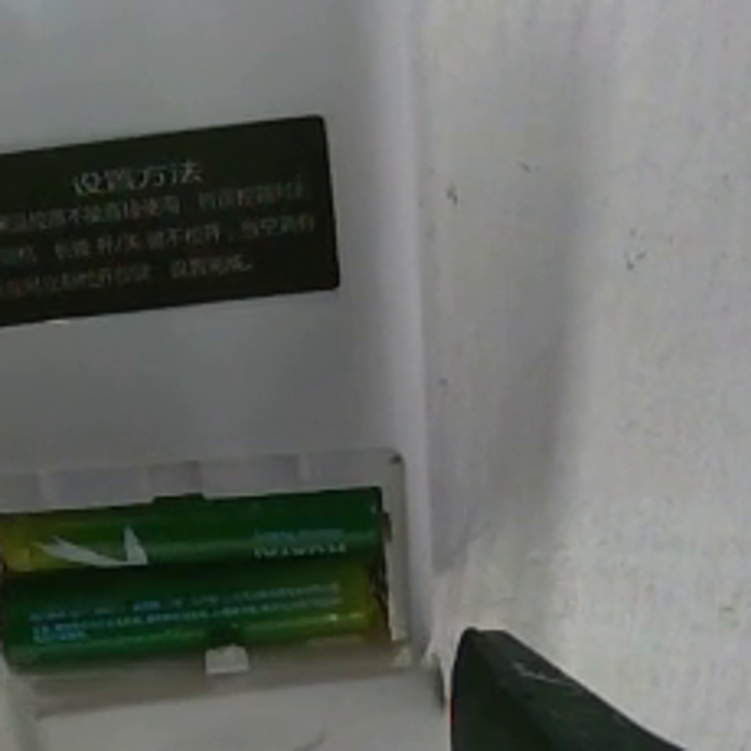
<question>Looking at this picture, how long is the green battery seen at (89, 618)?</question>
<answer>close to 4.3 centimetres</answer>
